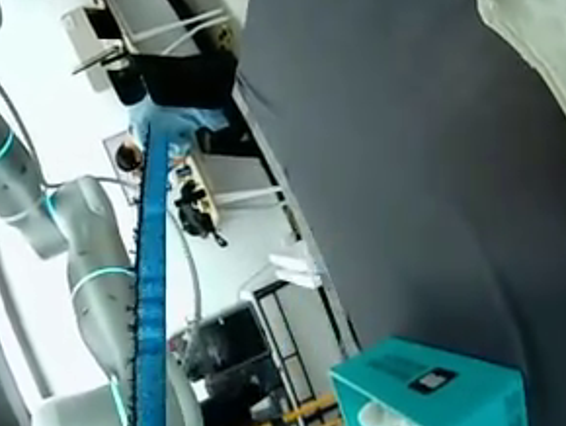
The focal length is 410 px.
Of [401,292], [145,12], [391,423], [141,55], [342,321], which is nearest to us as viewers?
[391,423]

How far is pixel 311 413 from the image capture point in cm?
289.1

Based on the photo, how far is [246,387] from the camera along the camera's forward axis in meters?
2.338

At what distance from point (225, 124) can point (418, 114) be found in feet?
6.963

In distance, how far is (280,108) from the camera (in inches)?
33.14

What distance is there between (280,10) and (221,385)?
2.523m

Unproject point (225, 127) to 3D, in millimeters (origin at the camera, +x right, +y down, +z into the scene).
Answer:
(-335, -532, 2536)

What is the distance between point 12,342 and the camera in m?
2.473

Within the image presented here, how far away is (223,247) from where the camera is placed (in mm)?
3213

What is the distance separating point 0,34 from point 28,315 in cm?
281.4

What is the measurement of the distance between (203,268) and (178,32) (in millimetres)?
1991

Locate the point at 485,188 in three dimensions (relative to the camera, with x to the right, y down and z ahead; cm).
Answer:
(21.3, -3.5, 39.4)

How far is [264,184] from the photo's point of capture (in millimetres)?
3329

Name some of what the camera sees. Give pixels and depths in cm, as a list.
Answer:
- insole (151,309): 7.3 cm

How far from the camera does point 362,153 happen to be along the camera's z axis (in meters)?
0.615

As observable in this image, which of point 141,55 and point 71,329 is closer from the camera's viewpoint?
point 141,55

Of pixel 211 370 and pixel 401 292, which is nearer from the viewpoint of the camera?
pixel 401 292

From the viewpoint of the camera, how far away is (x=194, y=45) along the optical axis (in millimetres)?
3393
